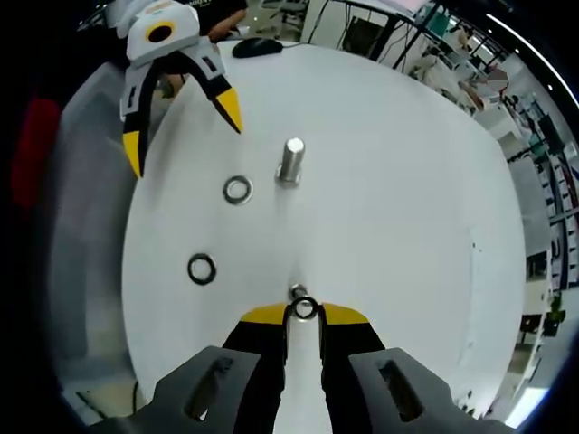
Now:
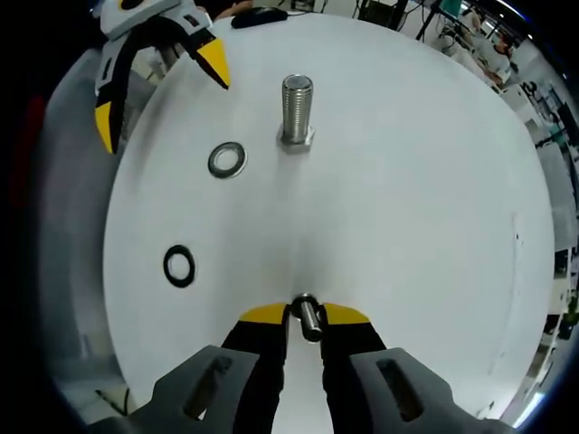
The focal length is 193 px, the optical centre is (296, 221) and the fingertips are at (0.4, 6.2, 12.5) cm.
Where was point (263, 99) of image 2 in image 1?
[264, 139]
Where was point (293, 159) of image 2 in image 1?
[288, 193]
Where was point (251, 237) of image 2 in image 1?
[257, 248]
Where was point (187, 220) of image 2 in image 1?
[207, 234]
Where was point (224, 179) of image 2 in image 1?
[236, 205]
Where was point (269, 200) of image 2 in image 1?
[270, 222]
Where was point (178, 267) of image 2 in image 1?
[201, 270]
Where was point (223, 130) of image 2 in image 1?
[232, 164]
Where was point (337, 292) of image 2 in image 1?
[326, 293]
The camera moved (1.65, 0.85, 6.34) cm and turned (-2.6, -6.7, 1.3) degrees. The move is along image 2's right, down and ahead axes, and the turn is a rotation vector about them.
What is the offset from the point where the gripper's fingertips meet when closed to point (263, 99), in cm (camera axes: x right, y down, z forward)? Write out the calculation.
Match in image 1: (264, 139)
Lens distortion: too large to triangulate
Depth ≈ 16.6 cm
Right of the camera ≈ -3.3 cm
Down from the camera ≈ -12.4 cm
From the fingertips = (right, down, depth) - fingertips = (-3.3, -12.4, 16.6) - (0.4, 6.2, 12.5) = (-3.7, -18.6, 4.1) cm
Between the fingers? no
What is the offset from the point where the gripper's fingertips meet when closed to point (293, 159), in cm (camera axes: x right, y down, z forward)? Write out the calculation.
Match in image 1: (288, 193)
Lens distortion: too large to triangulate
Depth ≈ 15.3 cm
Right of the camera ≈ -0.2 cm
Down from the camera ≈ -5.1 cm
From the fingertips = (right, down, depth) - fingertips = (-0.2, -5.1, 15.3) - (0.4, 6.2, 12.5) = (-0.6, -11.3, 2.8) cm
Between the fingers? no
